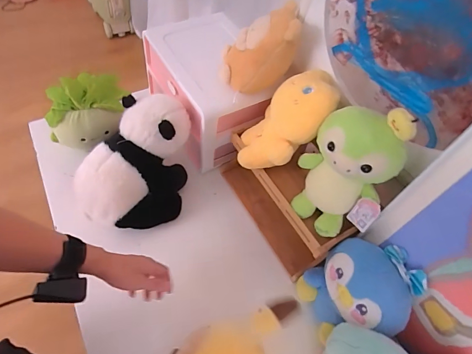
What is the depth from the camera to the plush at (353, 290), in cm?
59.4
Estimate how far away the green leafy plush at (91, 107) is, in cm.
79.2
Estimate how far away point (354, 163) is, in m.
0.502
